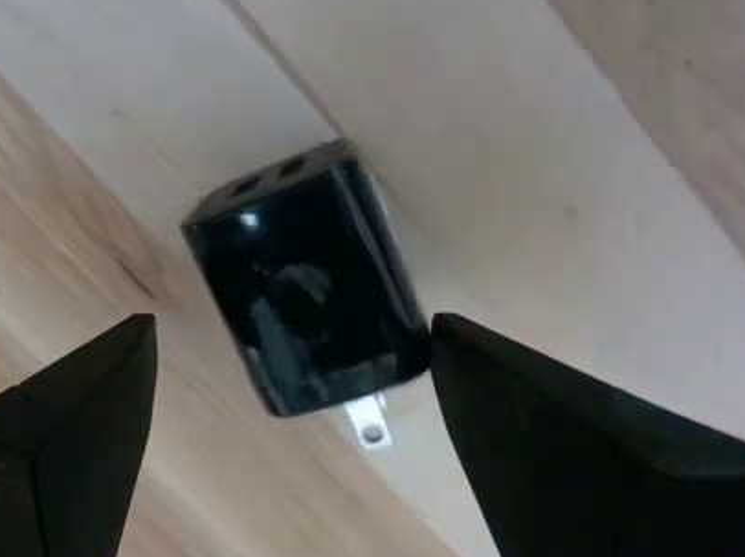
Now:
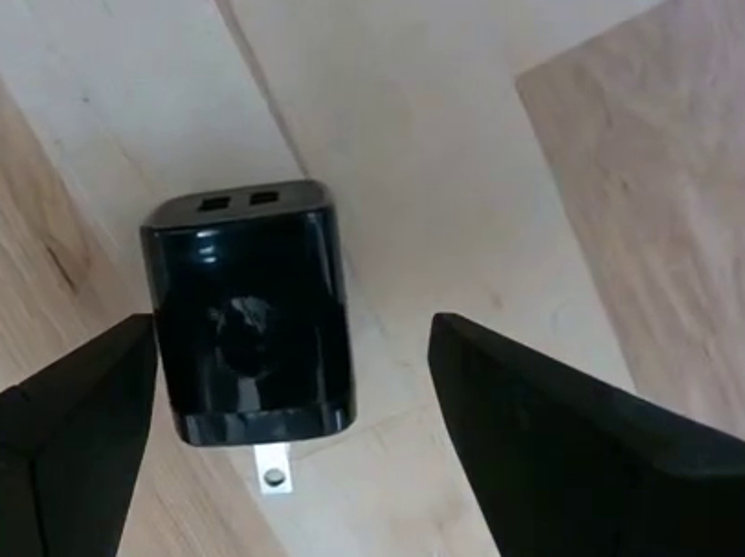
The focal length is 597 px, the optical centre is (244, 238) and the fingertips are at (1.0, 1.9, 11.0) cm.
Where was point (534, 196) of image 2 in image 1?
[586, 98]
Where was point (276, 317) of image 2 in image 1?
[322, 279]
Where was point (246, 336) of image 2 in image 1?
[304, 302]
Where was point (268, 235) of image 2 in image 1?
[300, 201]
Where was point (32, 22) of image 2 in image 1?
[52, 56]
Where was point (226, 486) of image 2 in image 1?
[333, 447]
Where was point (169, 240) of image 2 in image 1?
[208, 230]
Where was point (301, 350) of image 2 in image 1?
[356, 306]
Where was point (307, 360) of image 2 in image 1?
[367, 313]
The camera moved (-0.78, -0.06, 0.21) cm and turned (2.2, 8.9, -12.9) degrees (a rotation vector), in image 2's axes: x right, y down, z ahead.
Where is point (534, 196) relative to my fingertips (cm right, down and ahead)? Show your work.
Match in image 1: (586, 98)
Lens distortion: small
Corrected for the turn = (586, 98) rotated by (-2.2, -8.9, 12.9) degrees = (489, 195)
Parallax in x = 489 - 534 = -45 px
Pixels from centre = 489 - 244 = 245 px
Depth = (focal length * move right - pixels from centre * move ahead) / parallax = (597 * (-0.78) - 245 * 0.21) / (-45) = (-465.66 - 51.45) / (-45) = -517.11 / (-45) = 11.5 cm
Right of the camera = (x - centre x) * depth / focal length = (534 - 244) * 11.5 / 597 = 5.6 cm
Down from the camera = (y - centre y) * depth / focal length = (196 - 238) * 11.5 / 597 = -0.8 cm
Offset = (right, down, depth) - fingertips = (5.6, -0.8, 11.5) - (1.0, 1.9, 11.0) = (4.6, -2.7, 0.5) cm
Would the fingertips close on that exact spot? no
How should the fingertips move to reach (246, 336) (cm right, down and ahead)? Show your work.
Match in image 1: (304, 302)
Lens distortion: small
Corrected for the turn = (304, 302) rotated by (-2.2, -8.9, 12.9) degrees = (193, 326)
Parallax in x = 193 - 246 = -53 px
Pixels from centre = 193 - 244 = -51 px
Depth = (focal length * move right - pixels from centre * move ahead) / parallax = (597 * (-0.78) - (-51) * 0.21) / (-53) = (-465.66 - (-10.71)) / (-53) = -454.95 / (-53) = 8.6 cm
Right of the camera = (x - centre x) * depth / focal length = (246 - 244) * 8.6 / 597 = 0.0 cm
Down from the camera = (y - centre y) * depth / focal length = (336 - 238) * 8.6 / 597 = 1.4 cm
Offset = (right, down, depth) - fingertips = (0.0, 1.4, 8.6) - (1.0, 1.9, 11.0) = (-1.0, -0.5, -2.4) cm
Would the fingertips close on that exact spot? maybe
